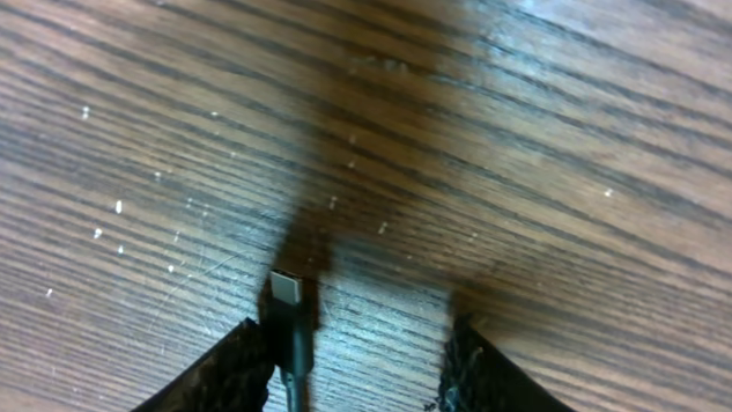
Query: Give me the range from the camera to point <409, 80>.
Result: 7.6 cm.
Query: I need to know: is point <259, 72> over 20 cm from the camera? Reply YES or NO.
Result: NO.
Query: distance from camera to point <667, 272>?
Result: 8.7 cm.
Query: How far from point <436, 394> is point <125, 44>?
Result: 11.6 cm.
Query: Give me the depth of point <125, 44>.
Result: 7.8 cm.
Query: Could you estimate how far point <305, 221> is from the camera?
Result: 8.9 cm.
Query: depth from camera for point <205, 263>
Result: 9.6 cm.
